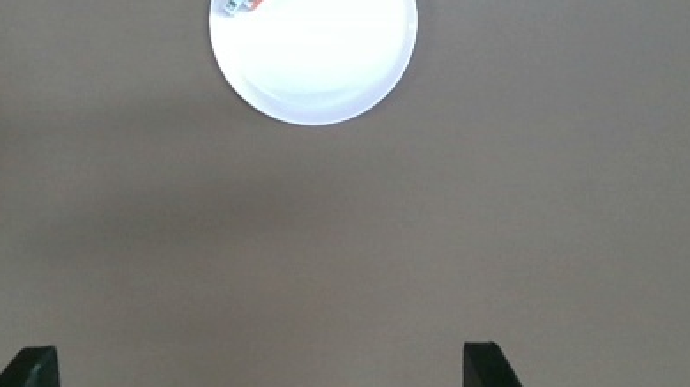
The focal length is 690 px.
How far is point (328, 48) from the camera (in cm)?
62.4
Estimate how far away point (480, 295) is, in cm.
66.0
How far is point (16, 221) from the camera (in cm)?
66.2
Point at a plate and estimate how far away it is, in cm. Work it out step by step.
Pixel: (338, 43)
Edges: (209, 22), (416, 22)
Size in the image = 416 − 209 = 207 px
Actual size ≈ 18.5 cm
Distance = focal length × actual size / size in the image = 690 × 18.5 / 207 = 61.7 cm
